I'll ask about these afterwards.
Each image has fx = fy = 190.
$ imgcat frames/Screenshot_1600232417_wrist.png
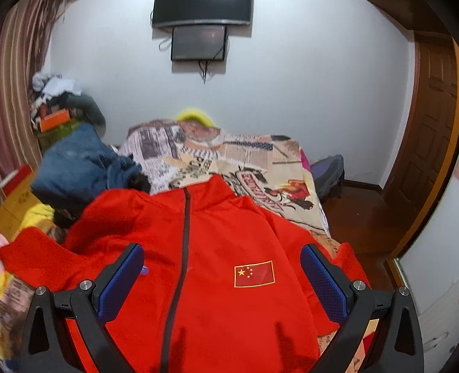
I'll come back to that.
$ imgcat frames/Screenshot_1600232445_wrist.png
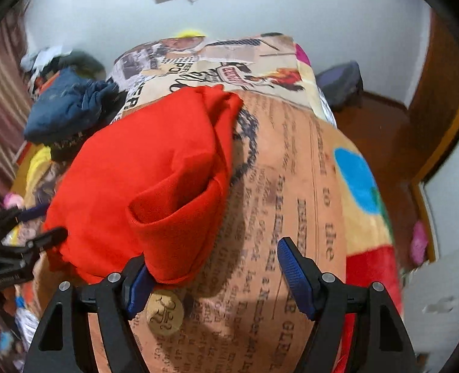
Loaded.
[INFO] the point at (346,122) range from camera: 106.0cm
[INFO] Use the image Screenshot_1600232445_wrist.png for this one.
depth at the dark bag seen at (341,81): 95.9cm
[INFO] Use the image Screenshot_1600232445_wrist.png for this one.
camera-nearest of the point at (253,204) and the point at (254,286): The point at (254,286)
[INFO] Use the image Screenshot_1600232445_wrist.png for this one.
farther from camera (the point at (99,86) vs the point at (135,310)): The point at (99,86)
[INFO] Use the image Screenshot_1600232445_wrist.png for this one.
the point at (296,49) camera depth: 52.1cm
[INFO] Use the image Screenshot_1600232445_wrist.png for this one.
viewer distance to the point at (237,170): 19.0cm
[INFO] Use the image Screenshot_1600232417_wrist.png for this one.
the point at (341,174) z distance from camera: 129.6cm
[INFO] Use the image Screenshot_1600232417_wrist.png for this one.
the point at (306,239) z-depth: 29.4cm
